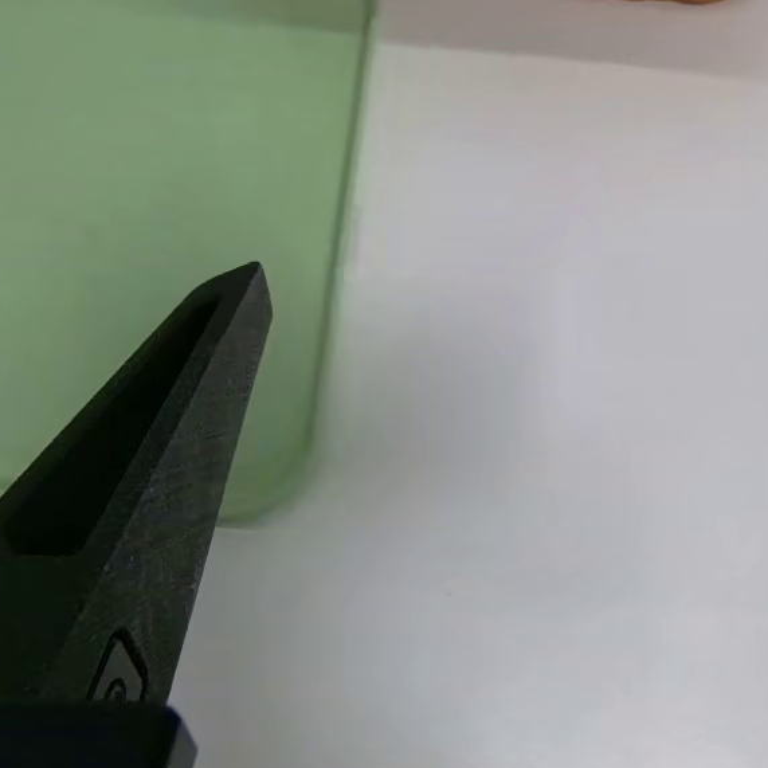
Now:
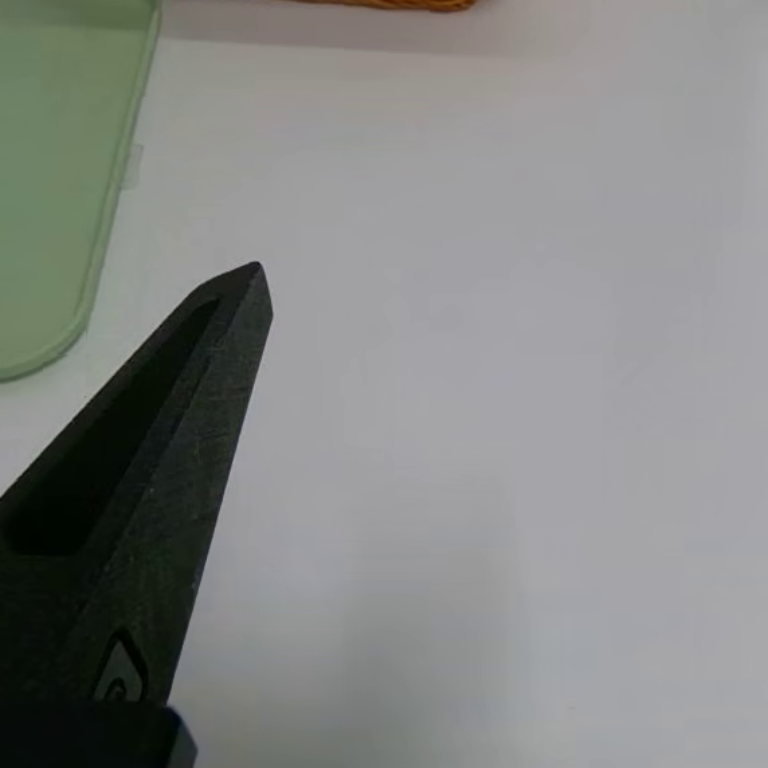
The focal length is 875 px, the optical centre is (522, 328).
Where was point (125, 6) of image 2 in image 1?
[337, 1]
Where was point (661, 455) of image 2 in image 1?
out of view
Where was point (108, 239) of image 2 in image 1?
[333, 335]
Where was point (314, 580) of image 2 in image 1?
[540, 756]
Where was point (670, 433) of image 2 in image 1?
out of view
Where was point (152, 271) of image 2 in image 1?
[378, 377]
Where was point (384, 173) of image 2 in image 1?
[622, 251]
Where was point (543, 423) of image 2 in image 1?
out of view
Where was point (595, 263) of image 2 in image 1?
out of view
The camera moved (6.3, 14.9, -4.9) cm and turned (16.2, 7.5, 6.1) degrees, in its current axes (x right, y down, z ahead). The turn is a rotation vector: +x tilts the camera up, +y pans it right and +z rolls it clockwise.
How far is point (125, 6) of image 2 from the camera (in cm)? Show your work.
In image 1: (337, 1)
Lens distortion: small
With the camera's turn undone = (337, 1) rotated by (-16.2, -7.5, -6.1) degrees = (207, 282)
Shift in y = 282 - 6 = 276 px
Pixels from centre = 282 - 328 = -46 px
Depth = (focal length · move down - pixels from centre · move ahead) / shift = (875 · 14.9 - (-46) · (-4.9)) / 276 = (13037.5 - 225.4) / 276 = 12812.1 / 276 = 46.4 cm
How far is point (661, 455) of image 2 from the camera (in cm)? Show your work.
In image 1: out of view, so can't triangulate
Depth ≈ 36.3 cm
